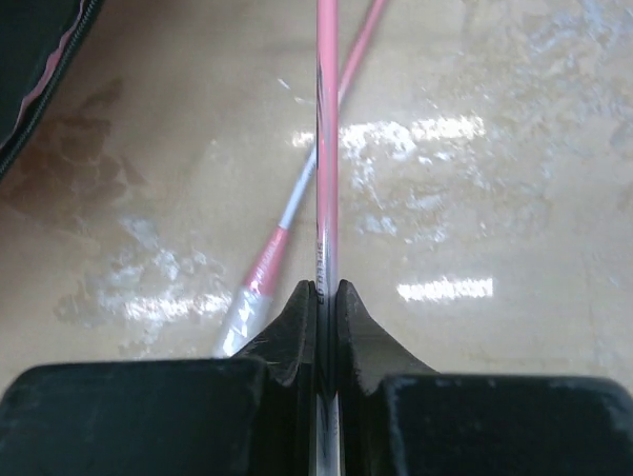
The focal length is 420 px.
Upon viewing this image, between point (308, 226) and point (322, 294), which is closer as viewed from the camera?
point (322, 294)

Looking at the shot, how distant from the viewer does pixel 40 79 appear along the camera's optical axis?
172mm

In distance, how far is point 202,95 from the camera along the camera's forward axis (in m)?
0.273

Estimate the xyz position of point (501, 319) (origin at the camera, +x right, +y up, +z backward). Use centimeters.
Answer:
(12.8, -5.7, -28.0)

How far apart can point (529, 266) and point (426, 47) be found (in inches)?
6.29

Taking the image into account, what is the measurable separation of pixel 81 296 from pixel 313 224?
17.2cm

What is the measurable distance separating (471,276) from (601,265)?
89 mm

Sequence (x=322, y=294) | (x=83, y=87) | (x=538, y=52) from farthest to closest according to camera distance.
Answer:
(x=83, y=87) → (x=538, y=52) → (x=322, y=294)

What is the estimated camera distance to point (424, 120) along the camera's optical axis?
0.266m

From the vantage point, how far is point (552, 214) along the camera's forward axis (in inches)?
10.58

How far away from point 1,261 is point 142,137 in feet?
0.445

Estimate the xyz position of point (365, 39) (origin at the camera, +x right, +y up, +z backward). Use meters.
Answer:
(0.031, 0.125, -0.261)

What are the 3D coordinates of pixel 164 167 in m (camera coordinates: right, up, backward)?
(-0.101, 0.047, -0.280)

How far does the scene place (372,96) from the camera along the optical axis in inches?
10.48

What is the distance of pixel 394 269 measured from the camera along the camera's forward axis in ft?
0.919

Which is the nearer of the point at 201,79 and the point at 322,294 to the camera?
the point at 322,294

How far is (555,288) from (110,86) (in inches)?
12.88

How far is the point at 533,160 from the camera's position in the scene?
0.265 metres

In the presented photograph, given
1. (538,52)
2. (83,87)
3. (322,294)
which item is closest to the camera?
(322,294)

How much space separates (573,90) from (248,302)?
24.9 centimetres

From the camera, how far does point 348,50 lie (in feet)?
0.864

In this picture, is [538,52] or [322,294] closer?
[322,294]

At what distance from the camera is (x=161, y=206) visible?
11.17 inches
